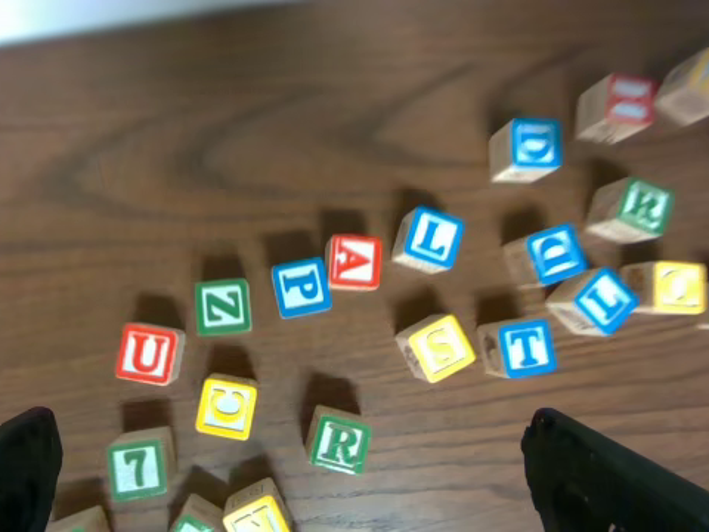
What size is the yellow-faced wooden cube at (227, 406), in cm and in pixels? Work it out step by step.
Physical span ≈ 3.3 cm
Edge pixels: (221, 437), (233, 377)
Apparent span = √((233 - 221)² + (437 - 377)²) = 61 px
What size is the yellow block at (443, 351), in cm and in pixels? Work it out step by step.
Physical span ≈ 3.1 cm
Edge pixels: (429, 324), (454, 373)
Apparent span = √((454 - 429)² + (373 - 324)²) = 55 px
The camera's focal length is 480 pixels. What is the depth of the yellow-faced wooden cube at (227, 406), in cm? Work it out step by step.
Distance from the camera = focal length · physical span / apparent span = 480 · 3.3 / 61 = 26.0 cm
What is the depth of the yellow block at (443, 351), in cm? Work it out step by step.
Distance from the camera = focal length · physical span / apparent span = 480 · 3.1 / 55 = 27.1 cm
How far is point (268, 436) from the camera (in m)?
0.297
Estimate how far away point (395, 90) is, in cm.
32.4
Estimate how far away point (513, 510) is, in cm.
29.9
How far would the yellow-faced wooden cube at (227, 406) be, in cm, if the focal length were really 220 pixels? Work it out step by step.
Distance from the camera = focal length · physical span / apparent span = 220 · 3.3 / 61 = 11.9 cm
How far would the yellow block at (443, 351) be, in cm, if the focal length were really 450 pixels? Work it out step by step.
Distance from the camera = focal length · physical span / apparent span = 450 · 3.1 / 55 = 25.4 cm
